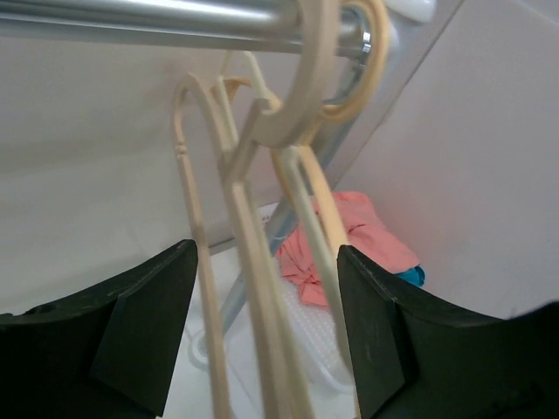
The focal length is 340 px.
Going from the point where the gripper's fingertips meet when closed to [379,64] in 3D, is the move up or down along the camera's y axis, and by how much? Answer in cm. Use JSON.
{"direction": "up", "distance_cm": 8.6}

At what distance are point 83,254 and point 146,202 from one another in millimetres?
118

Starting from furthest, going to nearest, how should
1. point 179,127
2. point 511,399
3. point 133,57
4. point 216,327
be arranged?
point 179,127, point 133,57, point 216,327, point 511,399

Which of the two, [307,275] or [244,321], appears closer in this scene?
[244,321]

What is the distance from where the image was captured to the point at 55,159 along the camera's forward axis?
0.34 m

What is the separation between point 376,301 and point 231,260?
61.8 cm

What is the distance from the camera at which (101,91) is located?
0.32 metres

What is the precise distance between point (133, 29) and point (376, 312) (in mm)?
112

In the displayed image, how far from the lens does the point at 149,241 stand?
56.8cm

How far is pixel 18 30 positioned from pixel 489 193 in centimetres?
69.1

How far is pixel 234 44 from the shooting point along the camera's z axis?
0.425 ft

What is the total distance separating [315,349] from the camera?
61.9 cm

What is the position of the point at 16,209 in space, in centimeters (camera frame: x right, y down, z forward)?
(-27.8, -0.4, 35.8)

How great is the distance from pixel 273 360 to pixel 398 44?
0.18 m

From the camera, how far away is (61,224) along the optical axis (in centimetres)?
41.5

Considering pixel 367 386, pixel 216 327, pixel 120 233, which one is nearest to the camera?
pixel 367 386

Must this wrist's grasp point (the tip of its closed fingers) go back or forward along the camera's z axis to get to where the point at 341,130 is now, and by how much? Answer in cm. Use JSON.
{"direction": "forward", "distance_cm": 7.8}

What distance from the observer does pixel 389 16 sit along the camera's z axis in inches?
6.80

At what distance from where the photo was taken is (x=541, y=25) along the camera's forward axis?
0.51 m

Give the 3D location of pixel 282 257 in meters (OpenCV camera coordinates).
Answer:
(0.006, 0.092, 0.710)

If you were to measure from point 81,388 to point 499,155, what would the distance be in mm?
684

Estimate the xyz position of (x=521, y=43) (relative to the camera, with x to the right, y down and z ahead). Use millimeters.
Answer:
(377, -265, 529)

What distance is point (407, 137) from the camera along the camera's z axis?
708 mm

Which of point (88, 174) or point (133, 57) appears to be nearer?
point (133, 57)

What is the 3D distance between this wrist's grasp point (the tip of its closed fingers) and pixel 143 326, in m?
0.07

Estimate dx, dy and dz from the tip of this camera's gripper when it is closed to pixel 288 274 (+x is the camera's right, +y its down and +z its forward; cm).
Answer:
(2.5, 10.9, 54.7)

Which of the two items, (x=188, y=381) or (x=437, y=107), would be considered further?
(x=437, y=107)
